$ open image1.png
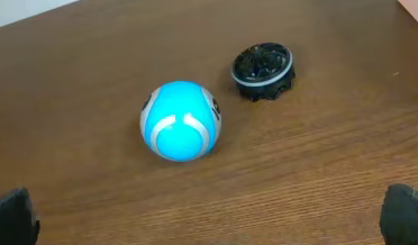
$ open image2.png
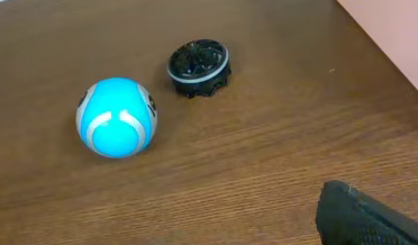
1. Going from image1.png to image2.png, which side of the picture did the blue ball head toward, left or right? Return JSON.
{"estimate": "left"}
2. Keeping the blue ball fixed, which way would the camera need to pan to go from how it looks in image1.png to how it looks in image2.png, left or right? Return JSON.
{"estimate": "right"}
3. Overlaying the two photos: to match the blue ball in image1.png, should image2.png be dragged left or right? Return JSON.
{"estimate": "right"}
